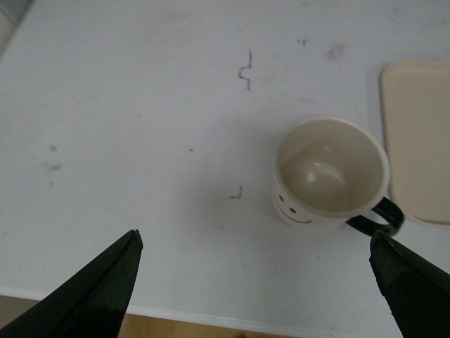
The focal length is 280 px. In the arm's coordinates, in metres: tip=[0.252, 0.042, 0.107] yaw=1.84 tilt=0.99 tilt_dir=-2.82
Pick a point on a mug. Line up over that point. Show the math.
Mug: at (332, 165)
Spot straight below the gripper: (246, 283)
Error right in the picture ≈ 0.098 m
Error up in the picture ≈ 0.122 m
Picture right, in the arm's axes = (cos(yaw), sin(yaw)) = (cos(1.84), sin(1.84)) = (-0.266, 0.964)
Picture up, in the arm's axes = (-sin(yaw), cos(yaw)) = (-0.964, -0.266)
Move = error right × picture right + error up × picture up = 0.098 × (-0.266, 0.964) + 0.122 × (-0.964, -0.266) = (-0.144, 0.062) m
Goal = tip + move = (0.252, 0.042) + (-0.144, 0.062) = (0.108, 0.104) m
Distance to move = √((-0.144)² + 0.062²) = 0.157 m
Lined up already (within 0.02 m)? 0.157 ≥ 0.02, so no
